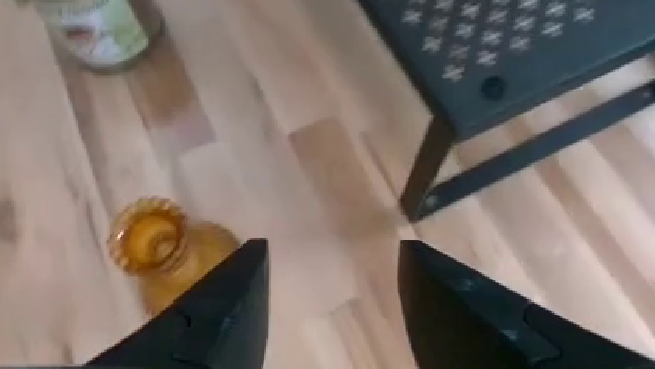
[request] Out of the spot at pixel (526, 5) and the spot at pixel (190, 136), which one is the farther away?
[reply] the spot at pixel (190, 136)
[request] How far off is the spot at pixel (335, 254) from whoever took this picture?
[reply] around 31.2 cm
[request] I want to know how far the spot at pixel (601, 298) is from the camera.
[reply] around 30.2 cm
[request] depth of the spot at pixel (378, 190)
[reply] around 32.8 cm
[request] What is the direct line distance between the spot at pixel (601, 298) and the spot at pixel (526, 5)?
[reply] around 18.1 cm
